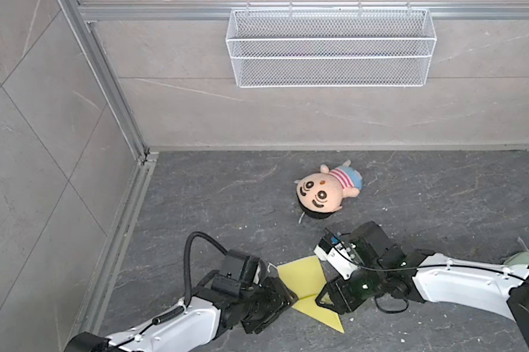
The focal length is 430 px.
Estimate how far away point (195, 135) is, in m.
1.240
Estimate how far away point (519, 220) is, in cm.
107.9
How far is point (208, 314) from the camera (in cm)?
61.1
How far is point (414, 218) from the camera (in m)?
1.083
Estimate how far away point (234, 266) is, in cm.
72.0
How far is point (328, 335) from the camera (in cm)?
88.9
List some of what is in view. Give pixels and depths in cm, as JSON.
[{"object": "plush doll toy", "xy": [321, 194], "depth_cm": 102.2}]
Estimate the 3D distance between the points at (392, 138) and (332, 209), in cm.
35.5
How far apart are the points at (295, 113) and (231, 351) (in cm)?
63.0
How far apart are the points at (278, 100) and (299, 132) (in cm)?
12.2
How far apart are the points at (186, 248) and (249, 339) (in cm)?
27.5
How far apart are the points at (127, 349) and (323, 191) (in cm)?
62.2
